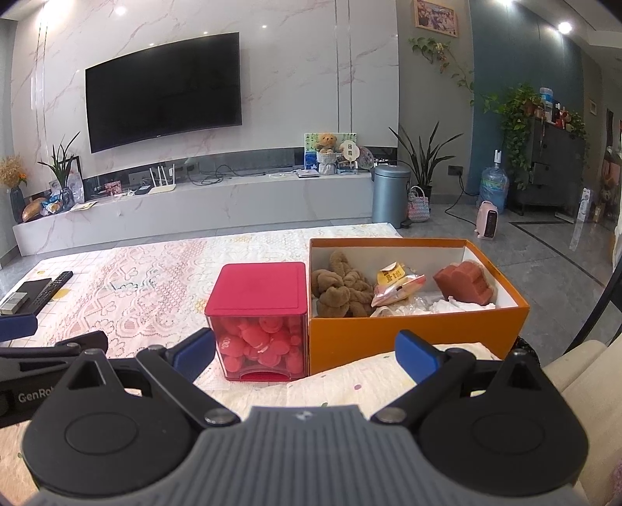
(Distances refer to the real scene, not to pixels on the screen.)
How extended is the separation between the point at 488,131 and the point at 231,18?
231.3 cm

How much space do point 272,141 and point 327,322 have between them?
1.926 m

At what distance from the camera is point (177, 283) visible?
579 millimetres

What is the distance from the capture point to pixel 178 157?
1895 millimetres

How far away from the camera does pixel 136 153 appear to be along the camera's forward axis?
5.927 feet

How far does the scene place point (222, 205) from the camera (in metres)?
1.870

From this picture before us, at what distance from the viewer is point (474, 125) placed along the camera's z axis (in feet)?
6.666

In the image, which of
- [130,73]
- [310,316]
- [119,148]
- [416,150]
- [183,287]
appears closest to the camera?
[310,316]

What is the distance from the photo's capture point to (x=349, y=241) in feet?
1.571

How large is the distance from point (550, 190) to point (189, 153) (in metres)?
3.304

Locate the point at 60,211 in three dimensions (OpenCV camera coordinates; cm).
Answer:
(-198.0, -41.8, 168.0)

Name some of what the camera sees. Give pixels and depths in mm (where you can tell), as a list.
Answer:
- orange box (363, 338): 311 mm
- red-lidded clear cube (259, 331)
- brown knotted plush (340, 290): 407 mm
- reddish-brown soft toy (465, 282): 390 mm
- grey bin (391, 195): 1780 mm

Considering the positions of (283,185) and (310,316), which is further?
(283,185)

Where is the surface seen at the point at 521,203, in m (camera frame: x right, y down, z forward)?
(2.016, -0.569, 2.142)

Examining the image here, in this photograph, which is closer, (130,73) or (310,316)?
(310,316)

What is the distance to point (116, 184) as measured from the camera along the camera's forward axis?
6.170 feet

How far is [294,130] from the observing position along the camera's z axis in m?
1.943

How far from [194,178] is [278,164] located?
0.633 meters
